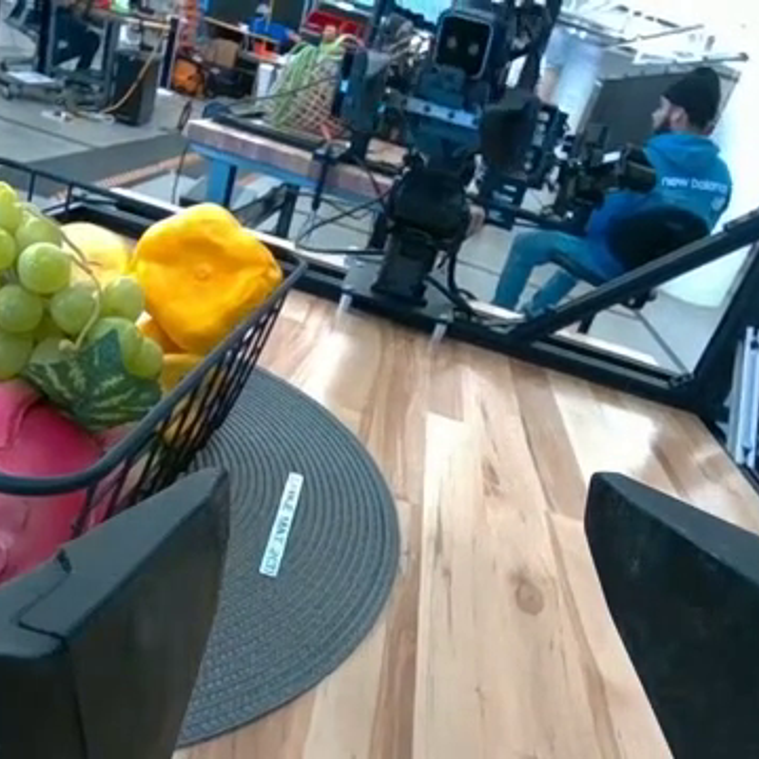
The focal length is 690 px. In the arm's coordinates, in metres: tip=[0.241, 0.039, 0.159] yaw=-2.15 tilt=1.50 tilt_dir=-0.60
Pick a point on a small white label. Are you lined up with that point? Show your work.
Small white label: pixel (283, 523)
Going straight down, the gripper lands: below the image
Error right in the image ≈ -0.007 m
Error up in the image ≈ 0.233 m
Image right, in the arm's axes = (cos(yaw), sin(yaw)) = (cos(-2.15), sin(-2.15)) = (-0.547, -0.837)
Image up, in the arm's axes = (-sin(yaw), cos(yaw)) = (0.837, -0.547)
Move = error right × image right + error up × image up = -0.007 × (-0.547, -0.837) + 0.233 × (0.837, -0.547) = (0.199, -0.122) m
Goal = tip + move = (0.241, 0.039) + (0.199, -0.122) = (0.440, -0.083) m
Length of the move = √(0.199² + (-0.122)²) = 0.233 m
Lined up (within 0.02 m)? 0.233 ≥ 0.02, so no
